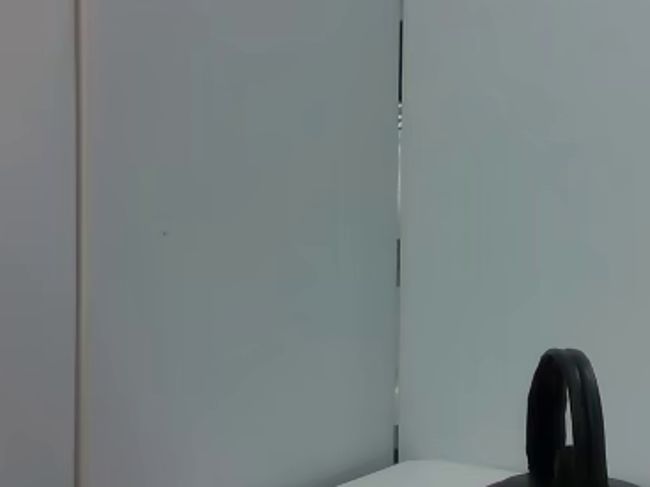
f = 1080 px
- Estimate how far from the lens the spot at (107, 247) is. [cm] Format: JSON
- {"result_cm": 67}
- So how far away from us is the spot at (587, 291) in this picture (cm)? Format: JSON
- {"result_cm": 91}
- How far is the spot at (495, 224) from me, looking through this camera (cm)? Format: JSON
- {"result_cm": 95}
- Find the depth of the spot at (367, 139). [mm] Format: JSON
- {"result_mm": 942}
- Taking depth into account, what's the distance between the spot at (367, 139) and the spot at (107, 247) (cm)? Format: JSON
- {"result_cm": 33}
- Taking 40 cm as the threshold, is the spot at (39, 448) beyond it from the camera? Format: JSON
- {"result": true}
